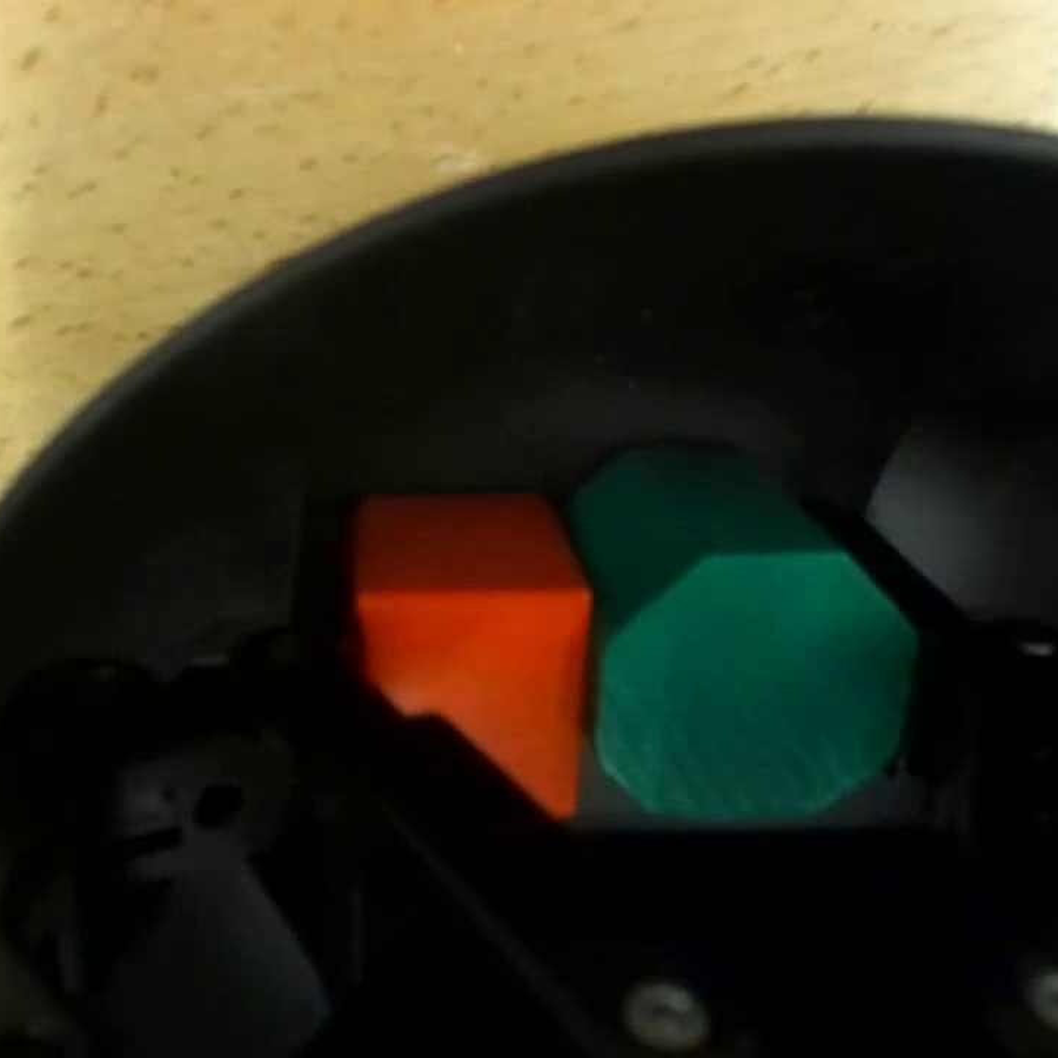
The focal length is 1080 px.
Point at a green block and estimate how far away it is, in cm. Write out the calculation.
Position in the image: (754, 641)
Endpoints: (598, 647), (901, 612)
Apparent span = √((901 - 598)² + (647 - 612)²) = 305 px
True span ≈ 3.6 cm
Depth = focal length · true span / apparent span = 1080 · 3.6 / 305 = 12.7 cm
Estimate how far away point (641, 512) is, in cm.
13.8
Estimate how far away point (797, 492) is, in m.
0.156
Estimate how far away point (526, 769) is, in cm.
13.9
